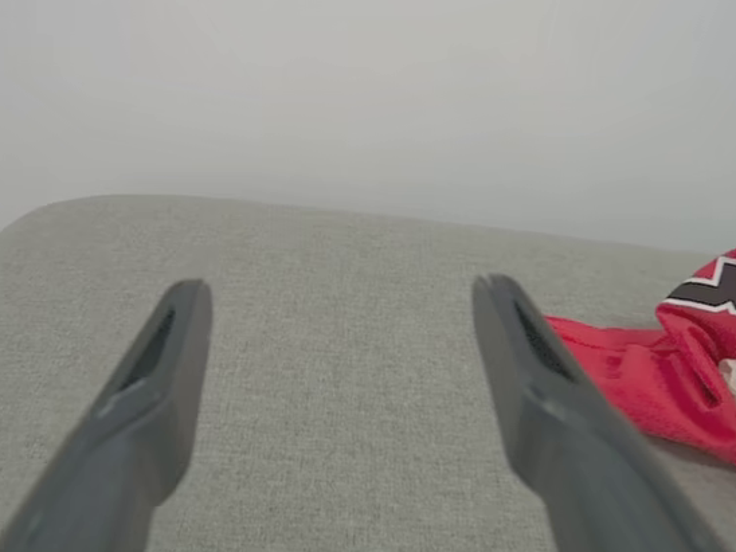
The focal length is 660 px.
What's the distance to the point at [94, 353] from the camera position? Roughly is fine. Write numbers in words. thirty-six centimetres
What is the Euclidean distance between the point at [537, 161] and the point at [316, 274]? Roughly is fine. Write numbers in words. thirty-one centimetres
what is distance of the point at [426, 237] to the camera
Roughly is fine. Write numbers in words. forty-eight centimetres
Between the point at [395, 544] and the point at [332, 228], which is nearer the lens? the point at [395, 544]
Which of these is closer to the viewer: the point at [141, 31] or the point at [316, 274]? the point at [316, 274]
